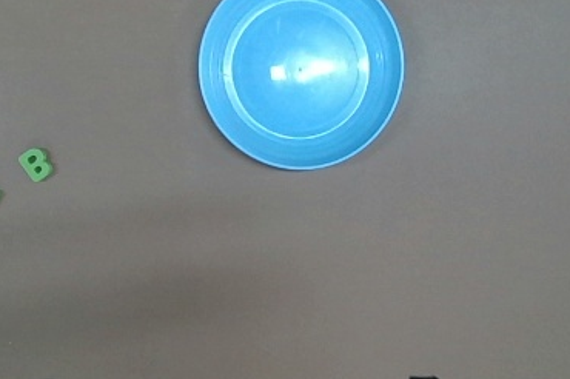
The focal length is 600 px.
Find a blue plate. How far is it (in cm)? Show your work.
Position in the image: (301, 50)
Edges: (199, 66), (402, 66)
Size in the image = 402 - 199 = 203 px
Actual size ~ 19.6 cm
Distance = focal length * actual size / size in the image = 600 * 19.6 / 203 = 57.9 cm
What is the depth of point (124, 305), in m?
0.617
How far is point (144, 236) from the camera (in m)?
0.611
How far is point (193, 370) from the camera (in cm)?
62.2
